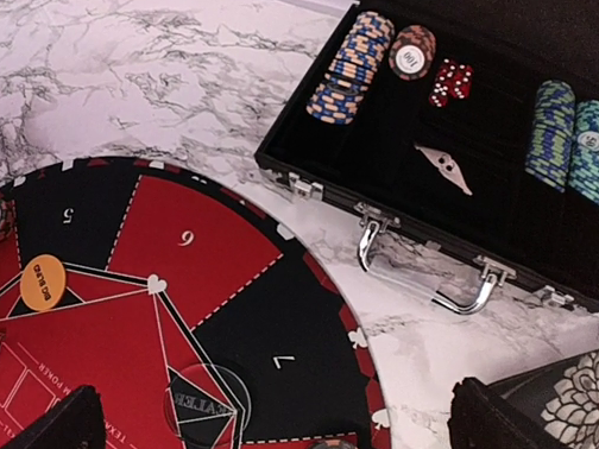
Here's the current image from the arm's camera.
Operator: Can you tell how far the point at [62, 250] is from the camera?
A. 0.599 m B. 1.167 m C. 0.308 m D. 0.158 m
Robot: C.
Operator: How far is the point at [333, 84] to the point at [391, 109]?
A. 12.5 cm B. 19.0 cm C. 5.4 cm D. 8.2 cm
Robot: C.
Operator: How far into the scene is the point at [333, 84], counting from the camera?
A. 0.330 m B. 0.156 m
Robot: A.
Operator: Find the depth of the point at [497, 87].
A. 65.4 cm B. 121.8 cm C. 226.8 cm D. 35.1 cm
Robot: D.
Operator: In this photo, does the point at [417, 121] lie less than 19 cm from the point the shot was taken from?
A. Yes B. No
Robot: B.
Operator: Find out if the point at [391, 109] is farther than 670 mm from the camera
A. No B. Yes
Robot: A.
